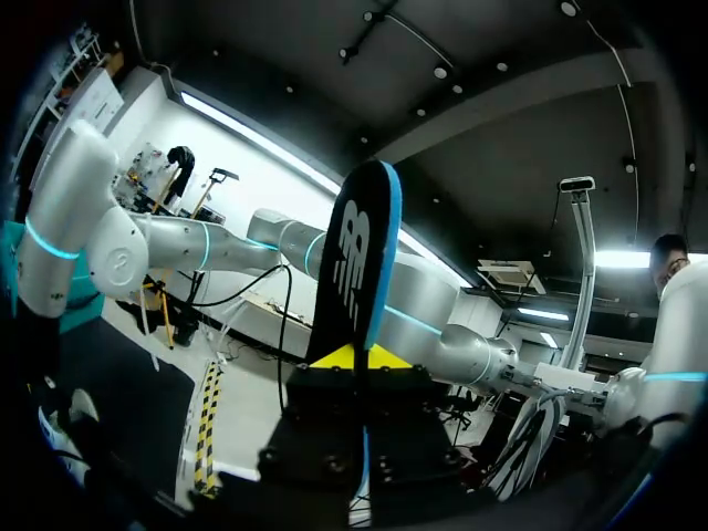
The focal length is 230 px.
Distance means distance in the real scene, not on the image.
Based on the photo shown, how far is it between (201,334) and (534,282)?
460.4 centimetres

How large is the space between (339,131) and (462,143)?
1732 mm

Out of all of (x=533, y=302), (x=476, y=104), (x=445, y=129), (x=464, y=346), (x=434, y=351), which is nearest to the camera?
(x=434, y=351)

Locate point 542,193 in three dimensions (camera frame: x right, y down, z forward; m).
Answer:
(2.146, -0.773, 2.074)

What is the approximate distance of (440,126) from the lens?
1.802 m

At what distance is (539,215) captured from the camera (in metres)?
2.401

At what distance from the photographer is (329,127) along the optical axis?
2914 millimetres

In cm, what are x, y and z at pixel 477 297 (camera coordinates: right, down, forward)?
(254.9, 86.2, 465.9)

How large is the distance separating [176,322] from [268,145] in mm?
2395

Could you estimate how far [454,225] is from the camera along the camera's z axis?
3.821m

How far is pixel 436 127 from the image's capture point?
183.9 centimetres

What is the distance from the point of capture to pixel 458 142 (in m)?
2.256

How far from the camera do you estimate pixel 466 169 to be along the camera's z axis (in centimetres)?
258.1

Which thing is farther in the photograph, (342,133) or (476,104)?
(342,133)

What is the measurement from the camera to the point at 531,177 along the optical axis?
6.609ft

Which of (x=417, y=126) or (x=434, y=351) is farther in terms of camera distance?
(x=417, y=126)

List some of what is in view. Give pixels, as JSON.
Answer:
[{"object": "insole", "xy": [360, 254]}]

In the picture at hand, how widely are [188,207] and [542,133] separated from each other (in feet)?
13.398
